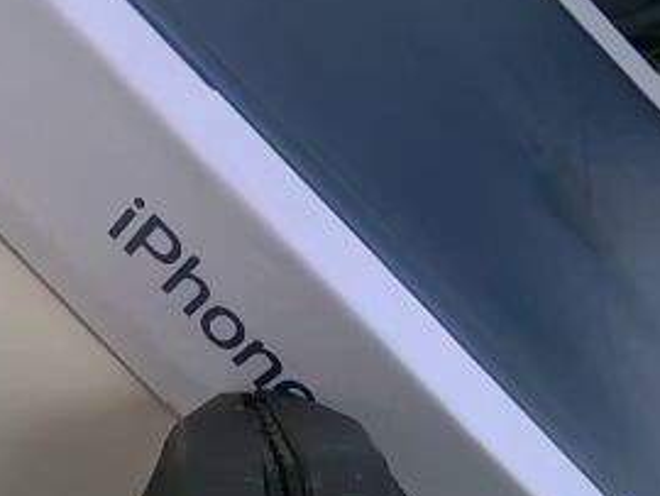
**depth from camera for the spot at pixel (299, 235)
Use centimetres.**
8.9 centimeters

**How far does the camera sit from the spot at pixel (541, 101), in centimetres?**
14.1 centimeters

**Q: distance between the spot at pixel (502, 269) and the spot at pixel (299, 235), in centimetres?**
2.8 centimeters

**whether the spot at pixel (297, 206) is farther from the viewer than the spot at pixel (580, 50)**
No

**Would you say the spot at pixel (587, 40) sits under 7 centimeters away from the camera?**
No

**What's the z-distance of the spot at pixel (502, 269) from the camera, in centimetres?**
10.7 centimeters

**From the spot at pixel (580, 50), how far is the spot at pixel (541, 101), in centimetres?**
2.6 centimeters

